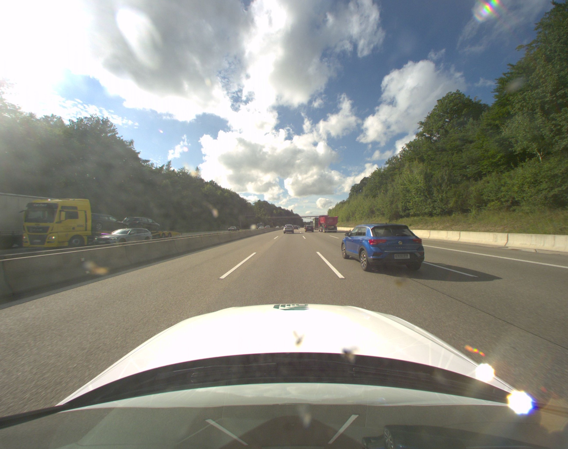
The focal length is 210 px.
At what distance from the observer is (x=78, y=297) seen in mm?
4684

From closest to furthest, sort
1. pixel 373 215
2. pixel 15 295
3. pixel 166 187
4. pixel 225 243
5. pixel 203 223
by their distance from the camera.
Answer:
pixel 15 295 → pixel 225 243 → pixel 373 215 → pixel 166 187 → pixel 203 223

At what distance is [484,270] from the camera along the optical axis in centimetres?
667

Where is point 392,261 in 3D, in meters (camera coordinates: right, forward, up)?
(2.62, 5.30, -0.95)

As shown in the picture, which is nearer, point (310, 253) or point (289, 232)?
point (310, 253)

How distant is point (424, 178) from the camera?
108 ft

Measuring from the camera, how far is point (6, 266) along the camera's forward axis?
4898mm

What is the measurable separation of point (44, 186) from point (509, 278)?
54756 mm

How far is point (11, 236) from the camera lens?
52.1 ft

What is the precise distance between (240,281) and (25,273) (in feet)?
17.0

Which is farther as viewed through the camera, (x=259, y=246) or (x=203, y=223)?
(x=203, y=223)

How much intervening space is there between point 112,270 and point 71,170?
43.8 metres

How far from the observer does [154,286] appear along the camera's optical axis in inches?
213

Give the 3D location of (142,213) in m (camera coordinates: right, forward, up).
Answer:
(-33.45, 48.73, 2.14)

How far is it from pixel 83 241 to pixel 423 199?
36.5 meters

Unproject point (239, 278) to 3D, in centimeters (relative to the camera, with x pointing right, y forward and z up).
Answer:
(-141, 622, -160)

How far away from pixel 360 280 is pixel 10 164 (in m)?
43.6

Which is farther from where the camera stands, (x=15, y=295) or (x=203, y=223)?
(x=203, y=223)

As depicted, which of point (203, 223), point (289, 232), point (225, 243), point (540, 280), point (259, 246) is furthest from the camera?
point (203, 223)

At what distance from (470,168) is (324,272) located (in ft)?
139

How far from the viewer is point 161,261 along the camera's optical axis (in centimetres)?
937

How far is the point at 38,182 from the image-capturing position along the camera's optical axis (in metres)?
29.2

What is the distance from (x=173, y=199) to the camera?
6200 centimetres
